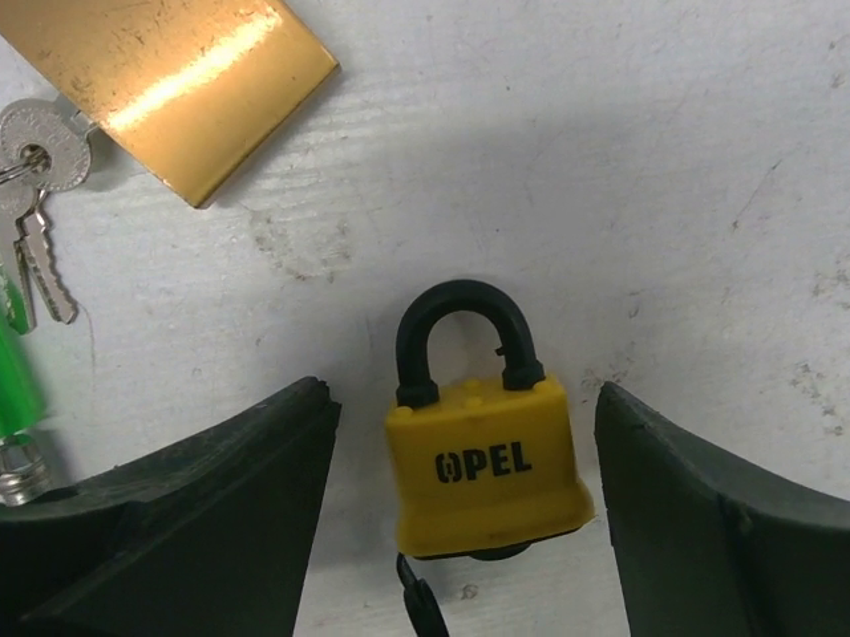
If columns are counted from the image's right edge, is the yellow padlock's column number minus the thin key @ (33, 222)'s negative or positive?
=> negative
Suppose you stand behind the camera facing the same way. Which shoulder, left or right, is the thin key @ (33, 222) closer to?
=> left
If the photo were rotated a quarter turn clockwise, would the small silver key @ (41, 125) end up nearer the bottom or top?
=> top
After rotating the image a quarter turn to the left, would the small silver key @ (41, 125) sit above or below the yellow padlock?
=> below
